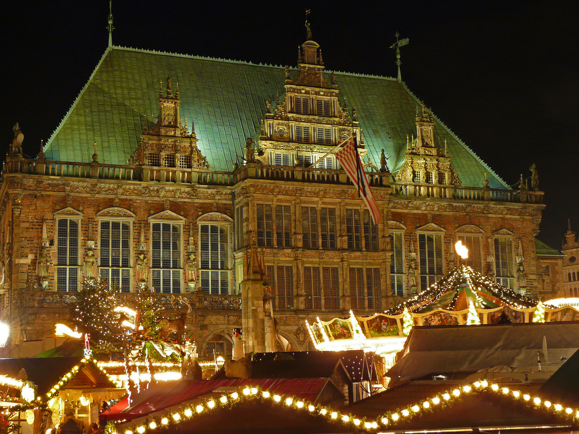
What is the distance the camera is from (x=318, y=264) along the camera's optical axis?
36.5 m

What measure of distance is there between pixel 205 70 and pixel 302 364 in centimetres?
2573

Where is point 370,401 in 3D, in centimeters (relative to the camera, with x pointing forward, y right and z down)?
(1119, 114, 260)

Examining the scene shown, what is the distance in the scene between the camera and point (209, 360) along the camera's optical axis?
31.0 m

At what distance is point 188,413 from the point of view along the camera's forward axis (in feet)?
32.5

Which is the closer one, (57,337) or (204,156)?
(57,337)

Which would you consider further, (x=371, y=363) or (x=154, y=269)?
(x=154, y=269)

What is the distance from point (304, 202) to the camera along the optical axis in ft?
120

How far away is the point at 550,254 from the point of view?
2031 inches

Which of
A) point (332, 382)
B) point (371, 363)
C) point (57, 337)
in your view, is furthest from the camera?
point (57, 337)

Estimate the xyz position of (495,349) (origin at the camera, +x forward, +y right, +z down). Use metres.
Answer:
(17.65, 4.56, 2.93)

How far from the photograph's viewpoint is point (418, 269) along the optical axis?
129 feet

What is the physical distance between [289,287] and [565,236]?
106 ft

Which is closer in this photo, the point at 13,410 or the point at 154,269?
the point at 13,410

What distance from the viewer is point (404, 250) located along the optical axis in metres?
39.4

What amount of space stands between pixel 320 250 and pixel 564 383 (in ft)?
80.7

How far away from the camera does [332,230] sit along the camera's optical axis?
3709 cm

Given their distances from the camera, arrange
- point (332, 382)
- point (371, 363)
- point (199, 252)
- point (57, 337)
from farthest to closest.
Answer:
point (199, 252) > point (57, 337) > point (371, 363) > point (332, 382)

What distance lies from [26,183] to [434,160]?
2018 cm

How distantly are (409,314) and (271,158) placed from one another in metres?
16.4

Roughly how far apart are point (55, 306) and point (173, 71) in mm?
14544

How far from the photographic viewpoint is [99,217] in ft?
113

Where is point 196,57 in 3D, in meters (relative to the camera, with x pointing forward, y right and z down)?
(42.11, -4.94, -8.51)
